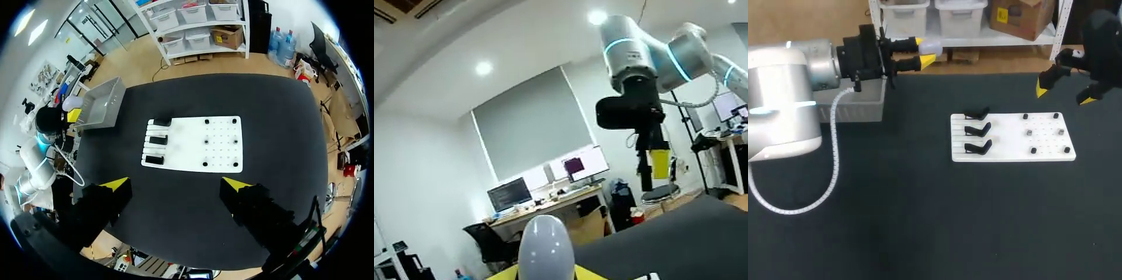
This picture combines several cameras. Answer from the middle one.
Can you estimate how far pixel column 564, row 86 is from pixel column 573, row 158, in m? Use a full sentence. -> Pixel column 564, row 86 lies at a distance from pixel column 573, row 158 of about 1.09 metres.
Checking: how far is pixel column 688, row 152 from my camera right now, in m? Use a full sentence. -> The distance between the camera and pixel column 688, row 152 comes out to 2.74 metres.
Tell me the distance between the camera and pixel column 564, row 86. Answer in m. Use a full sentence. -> The depth of pixel column 564, row 86 is 3.13 metres.
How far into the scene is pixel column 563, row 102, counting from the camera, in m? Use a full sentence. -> The range from the camera to pixel column 563, row 102 is 3.11 metres.
